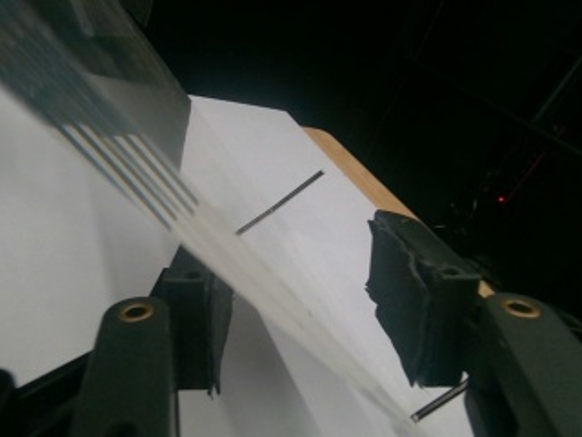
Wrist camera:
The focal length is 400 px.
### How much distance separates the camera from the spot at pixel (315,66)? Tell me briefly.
Looks like 1.29 m.

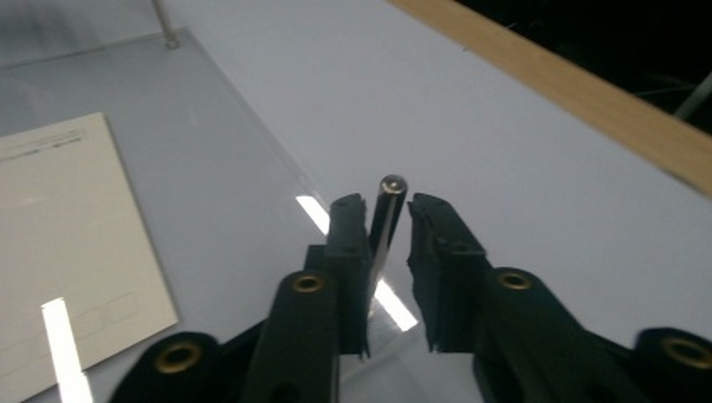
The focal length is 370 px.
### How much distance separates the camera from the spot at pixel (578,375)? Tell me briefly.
Looks like 0.05 m.

